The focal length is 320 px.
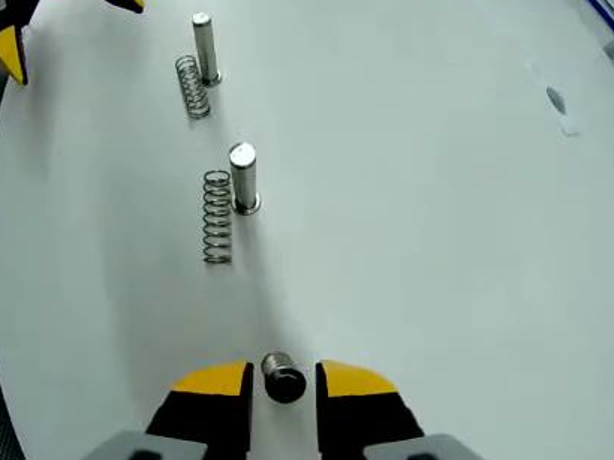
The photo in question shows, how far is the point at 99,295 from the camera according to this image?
0.153m

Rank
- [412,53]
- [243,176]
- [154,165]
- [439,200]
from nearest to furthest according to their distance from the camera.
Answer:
[243,176] → [154,165] → [439,200] → [412,53]

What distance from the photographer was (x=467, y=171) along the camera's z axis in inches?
8.48

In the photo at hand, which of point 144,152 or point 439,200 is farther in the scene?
point 439,200

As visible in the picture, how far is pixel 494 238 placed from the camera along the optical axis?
20.4 cm

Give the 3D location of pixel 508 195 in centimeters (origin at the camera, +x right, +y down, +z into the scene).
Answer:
(16.3, -2.5, 21.7)

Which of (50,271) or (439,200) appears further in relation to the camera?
(439,200)

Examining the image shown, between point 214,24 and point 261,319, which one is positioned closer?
point 261,319

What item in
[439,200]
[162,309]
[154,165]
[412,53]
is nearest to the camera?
[162,309]

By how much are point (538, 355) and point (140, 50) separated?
0.405 m

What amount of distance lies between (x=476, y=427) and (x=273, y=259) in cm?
18.4

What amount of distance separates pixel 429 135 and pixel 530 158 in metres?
0.119

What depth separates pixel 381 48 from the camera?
0.238 m

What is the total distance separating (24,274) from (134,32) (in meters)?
0.219

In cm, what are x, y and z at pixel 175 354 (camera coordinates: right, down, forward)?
(-7.0, 6.9, 15.3)

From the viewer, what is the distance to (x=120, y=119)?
0.184 meters

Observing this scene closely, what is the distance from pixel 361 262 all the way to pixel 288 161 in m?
0.077

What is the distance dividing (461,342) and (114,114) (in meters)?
0.284

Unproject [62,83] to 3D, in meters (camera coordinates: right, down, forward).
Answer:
(-0.204, -0.121, 0.184)

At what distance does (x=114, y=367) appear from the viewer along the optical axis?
143 mm

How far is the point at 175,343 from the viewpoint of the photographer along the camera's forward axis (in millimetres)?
154

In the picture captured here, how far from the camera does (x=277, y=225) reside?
7.14 inches

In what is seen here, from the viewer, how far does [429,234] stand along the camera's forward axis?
19.6 centimetres
